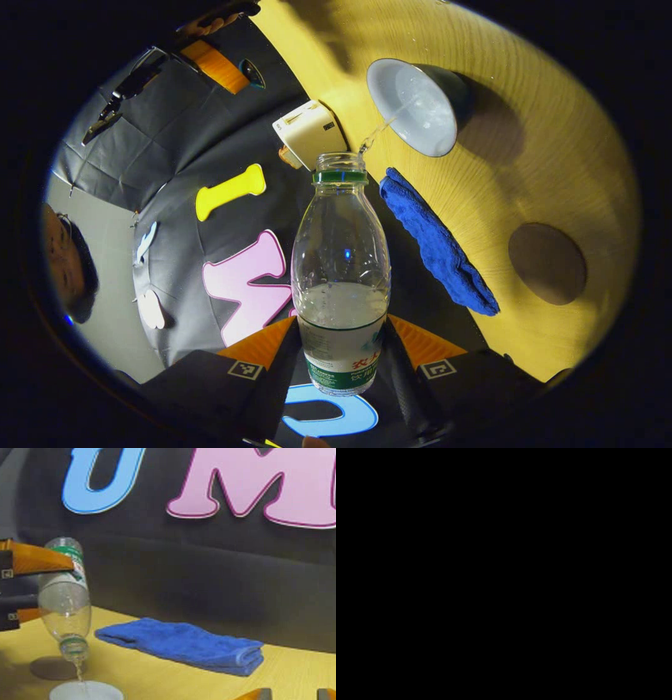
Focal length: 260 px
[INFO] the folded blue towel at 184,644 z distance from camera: 50 cm
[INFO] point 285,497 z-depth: 44 cm
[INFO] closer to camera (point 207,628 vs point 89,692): point 89,692
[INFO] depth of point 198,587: 57 cm
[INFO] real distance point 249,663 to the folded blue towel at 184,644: 15 cm
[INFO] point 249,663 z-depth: 39 cm
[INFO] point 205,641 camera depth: 51 cm
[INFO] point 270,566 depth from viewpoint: 48 cm
